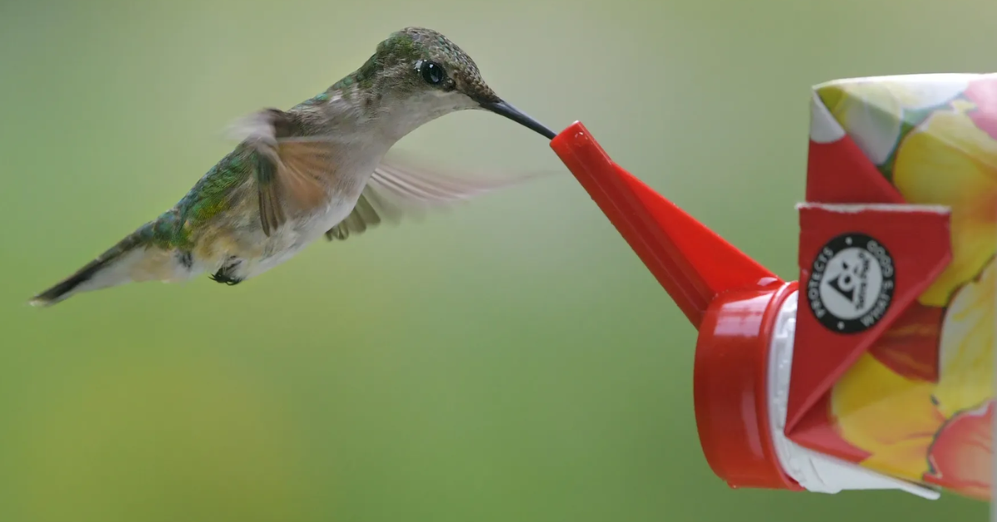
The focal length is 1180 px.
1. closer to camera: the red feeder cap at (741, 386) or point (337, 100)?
The red feeder cap at (741, 386), it seems.
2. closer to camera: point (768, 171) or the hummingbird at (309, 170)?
The hummingbird at (309, 170), it seems.
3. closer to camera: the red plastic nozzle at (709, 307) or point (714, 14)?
The red plastic nozzle at (709, 307), it seems.
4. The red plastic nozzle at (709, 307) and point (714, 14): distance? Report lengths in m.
I get 0.120 meters.
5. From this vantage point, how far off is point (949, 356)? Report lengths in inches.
5.3 inches, roughly.
